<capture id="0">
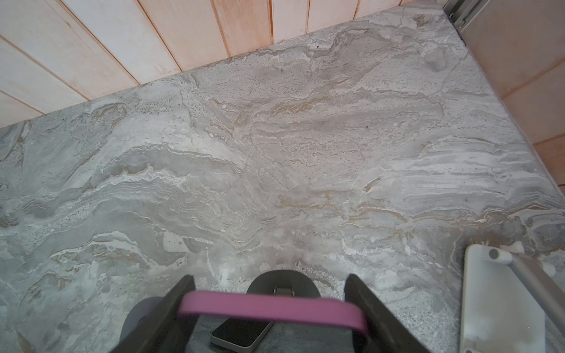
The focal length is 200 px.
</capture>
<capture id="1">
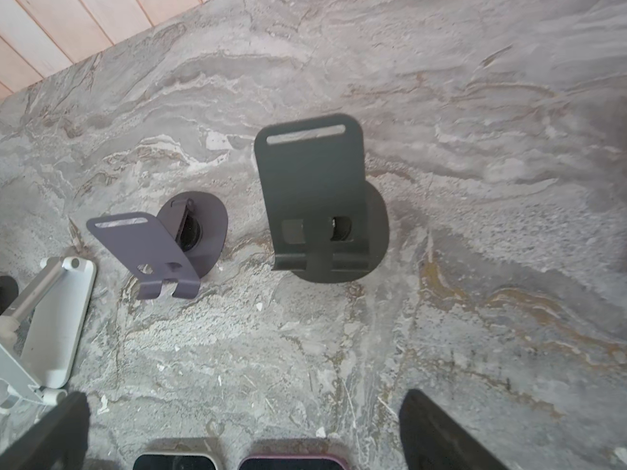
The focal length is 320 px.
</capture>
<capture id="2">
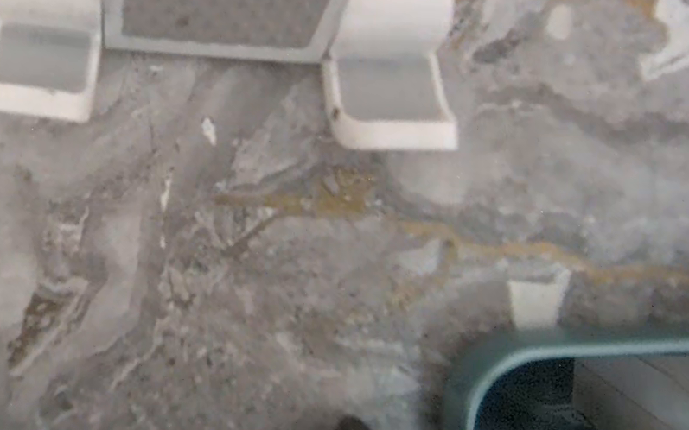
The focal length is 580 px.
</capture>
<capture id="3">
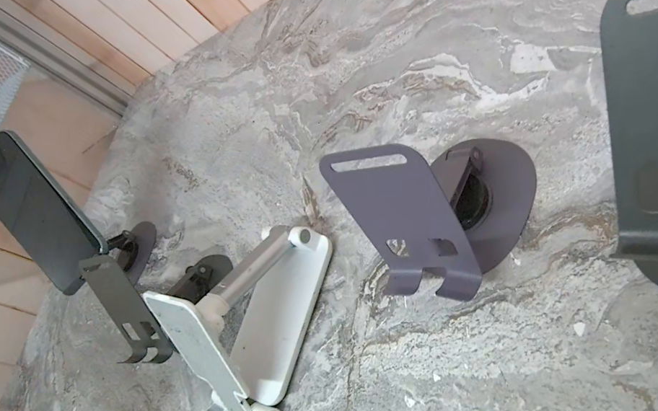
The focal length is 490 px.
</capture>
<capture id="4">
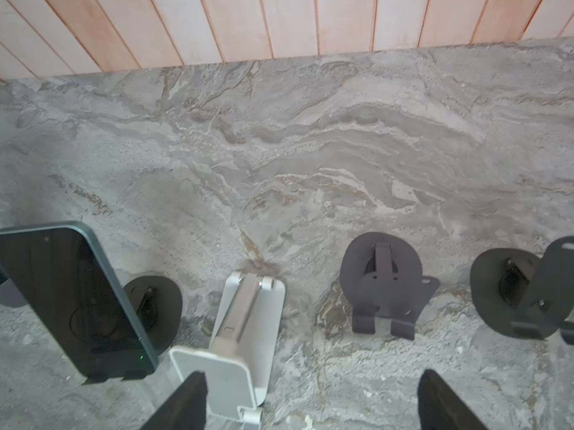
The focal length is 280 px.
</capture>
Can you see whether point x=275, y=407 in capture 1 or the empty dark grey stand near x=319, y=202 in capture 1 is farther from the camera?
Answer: point x=275, y=407 in capture 1
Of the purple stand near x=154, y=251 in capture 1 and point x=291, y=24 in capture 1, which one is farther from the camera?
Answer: point x=291, y=24 in capture 1
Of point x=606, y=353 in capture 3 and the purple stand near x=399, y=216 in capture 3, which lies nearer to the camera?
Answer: point x=606, y=353 in capture 3
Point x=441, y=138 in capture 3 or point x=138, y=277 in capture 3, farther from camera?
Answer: point x=138, y=277 in capture 3
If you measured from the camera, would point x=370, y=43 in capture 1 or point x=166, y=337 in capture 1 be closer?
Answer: point x=166, y=337 in capture 1
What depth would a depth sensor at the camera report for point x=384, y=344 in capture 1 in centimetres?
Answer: 22.4 cm
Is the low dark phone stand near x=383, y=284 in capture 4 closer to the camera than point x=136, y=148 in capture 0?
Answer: yes
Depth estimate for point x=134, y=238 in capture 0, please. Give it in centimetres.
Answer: 23.4 cm
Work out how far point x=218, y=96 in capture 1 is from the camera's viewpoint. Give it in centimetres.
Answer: 32.9 cm
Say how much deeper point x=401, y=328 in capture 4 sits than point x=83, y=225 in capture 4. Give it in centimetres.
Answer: 4.2 cm
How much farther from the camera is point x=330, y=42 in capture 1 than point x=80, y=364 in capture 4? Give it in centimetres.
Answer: 5.8 cm
